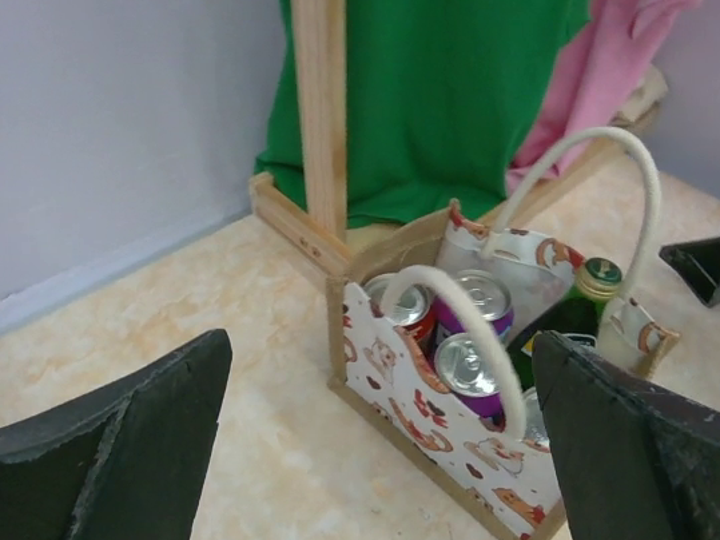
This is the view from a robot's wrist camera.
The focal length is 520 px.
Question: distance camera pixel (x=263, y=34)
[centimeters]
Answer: 57 centimeters

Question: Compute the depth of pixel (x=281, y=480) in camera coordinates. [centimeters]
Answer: 42 centimeters

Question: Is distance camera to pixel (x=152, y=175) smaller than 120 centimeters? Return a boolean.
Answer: True

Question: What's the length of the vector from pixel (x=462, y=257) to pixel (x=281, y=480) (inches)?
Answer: 9 inches

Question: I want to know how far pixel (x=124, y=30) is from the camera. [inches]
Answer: 19 inches

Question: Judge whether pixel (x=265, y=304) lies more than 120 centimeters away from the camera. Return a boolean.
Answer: False

